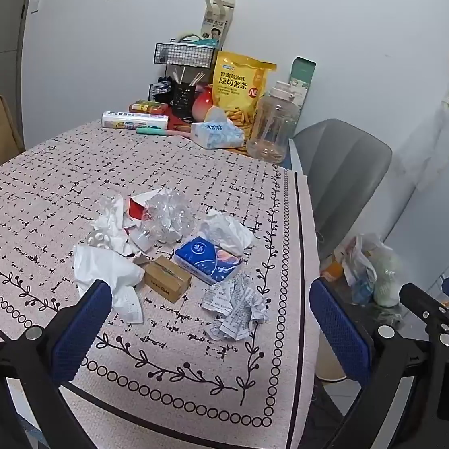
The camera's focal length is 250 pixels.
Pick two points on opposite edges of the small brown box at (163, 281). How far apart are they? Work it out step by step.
True span ≈ 3.9 cm
Edge pixels: (156, 292), (176, 264)
Apparent span = √((176 - 156)² + (292 - 264)²) = 34 px
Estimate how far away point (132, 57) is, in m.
1.037
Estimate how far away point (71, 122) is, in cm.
131.8
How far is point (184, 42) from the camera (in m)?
0.867
